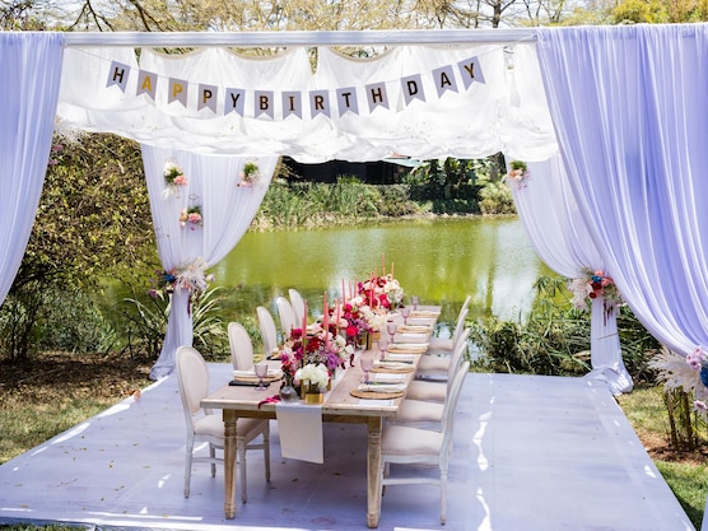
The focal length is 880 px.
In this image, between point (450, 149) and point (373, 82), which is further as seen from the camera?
point (450, 149)

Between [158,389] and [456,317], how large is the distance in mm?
5197

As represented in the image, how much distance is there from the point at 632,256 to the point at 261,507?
257 cm

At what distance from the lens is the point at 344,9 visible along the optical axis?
13.9 meters

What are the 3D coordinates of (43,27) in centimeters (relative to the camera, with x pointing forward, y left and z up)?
(923, 324, 249)

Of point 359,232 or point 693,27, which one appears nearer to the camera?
point 693,27

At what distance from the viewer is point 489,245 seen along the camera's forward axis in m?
14.5

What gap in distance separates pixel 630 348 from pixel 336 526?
5.26 metres

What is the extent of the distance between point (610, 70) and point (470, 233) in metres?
10.4

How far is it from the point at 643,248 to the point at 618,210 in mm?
234

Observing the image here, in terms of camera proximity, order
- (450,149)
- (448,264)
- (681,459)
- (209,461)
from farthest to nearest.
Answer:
(448,264) → (450,149) → (681,459) → (209,461)

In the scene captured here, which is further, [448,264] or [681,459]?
[448,264]

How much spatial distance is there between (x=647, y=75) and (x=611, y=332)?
4.38 m

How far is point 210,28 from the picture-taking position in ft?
46.3

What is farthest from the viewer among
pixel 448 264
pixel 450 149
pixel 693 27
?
pixel 448 264

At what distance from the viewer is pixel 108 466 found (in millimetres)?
6031

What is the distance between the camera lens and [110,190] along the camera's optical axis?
29.3 feet

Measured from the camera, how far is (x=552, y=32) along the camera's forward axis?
15.3 ft

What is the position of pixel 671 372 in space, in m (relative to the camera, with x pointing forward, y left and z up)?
(4.91, -1.77, -0.60)

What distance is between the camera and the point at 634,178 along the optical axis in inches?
179

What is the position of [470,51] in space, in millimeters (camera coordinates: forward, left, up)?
(5778, -765, 1404)

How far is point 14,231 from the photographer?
4.95 metres

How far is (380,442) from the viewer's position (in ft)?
16.1
